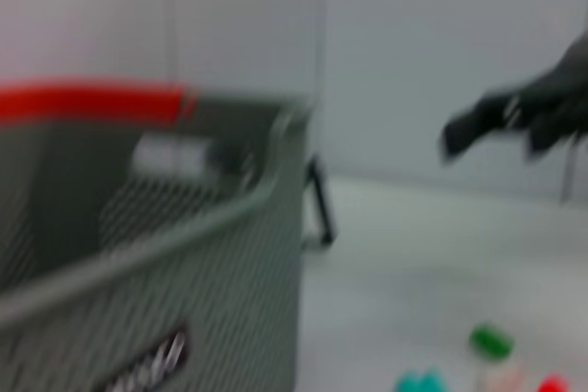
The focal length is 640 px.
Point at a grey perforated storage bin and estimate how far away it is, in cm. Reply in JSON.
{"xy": [150, 289], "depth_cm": 27.2}
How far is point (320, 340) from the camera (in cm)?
51.7
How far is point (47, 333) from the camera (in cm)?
22.9
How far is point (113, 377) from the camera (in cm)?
26.0
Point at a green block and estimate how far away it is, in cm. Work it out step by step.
Pixel: (489, 341)
Edges: (472, 332), (510, 352)
Size in pixels = √((510 − 472)² + (352 − 332)²) = 43 px
Real size ≈ 3.2 cm
Distance from the camera = focal length × real size / size in pixels = 640 × 3.2 / 43 = 47.6 cm
